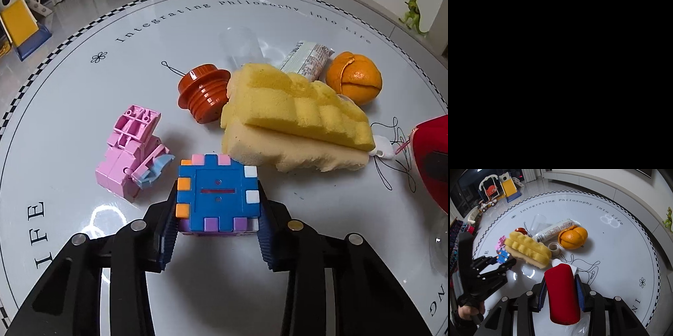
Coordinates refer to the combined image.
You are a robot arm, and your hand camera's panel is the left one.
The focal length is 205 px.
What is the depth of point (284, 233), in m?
0.072
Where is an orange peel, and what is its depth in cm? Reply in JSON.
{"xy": [354, 82], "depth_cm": 14.6}
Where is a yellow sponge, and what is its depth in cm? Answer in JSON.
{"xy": [297, 119], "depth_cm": 9.3}
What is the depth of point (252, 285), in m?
0.101
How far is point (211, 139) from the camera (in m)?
0.153
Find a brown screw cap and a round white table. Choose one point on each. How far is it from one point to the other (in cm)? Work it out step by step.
Brown screw cap: at (206, 91), depth ≈ 13.7 cm
Round white table: at (52, 136), depth ≈ 15.0 cm
Difference in the image plane ≈ 15.6 cm
Depth difference = 15.0 - 13.7 = 1.3 cm
Total distance = √(difference in the image plane² + depth difference²) = √(15.6² + 1.3²) = 15.7 cm
